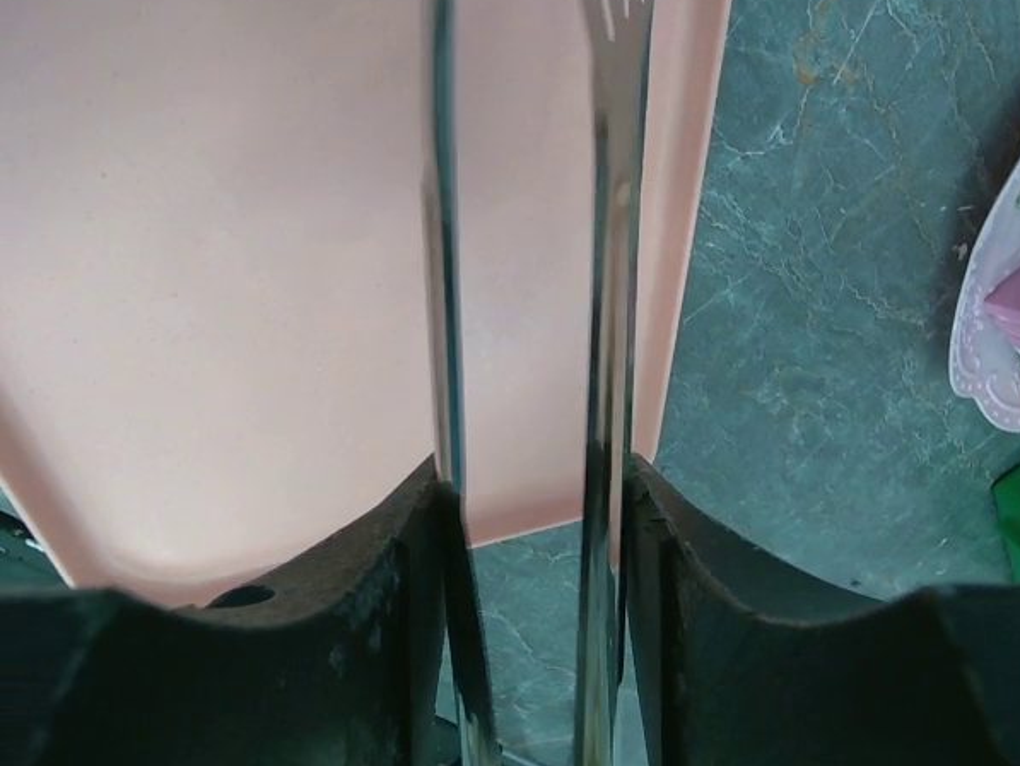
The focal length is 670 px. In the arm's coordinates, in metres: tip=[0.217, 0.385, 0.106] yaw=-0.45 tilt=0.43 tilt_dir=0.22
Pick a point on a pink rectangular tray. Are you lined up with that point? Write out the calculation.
Pink rectangular tray: at (214, 366)
Where the gripper would land: (441, 290)
Gap right in the image ≈ -0.073 m
Gap up in the image ≈ -0.013 m
Image right, in the arm's axes = (cos(yaw), sin(yaw)) = (cos(-0.45), sin(-0.45)) = (0.900, -0.435)
Image up, in the arm's axes = (-sin(yaw), cos(yaw)) = (0.435, 0.900)
Move = gap right × image right + gap up × image up = -0.073 × (0.900, -0.435) + (-0.013) × (0.435, 0.900) = (-0.071, 0.020) m
Goal = tip + move = (0.217, 0.385) + (-0.071, 0.020) = (0.146, 0.405) m
Distance to move = √((-0.071)² + 0.020²) = 0.074 m
Lined up (within 0.02 m)? 0.074 ≥ 0.02, so no
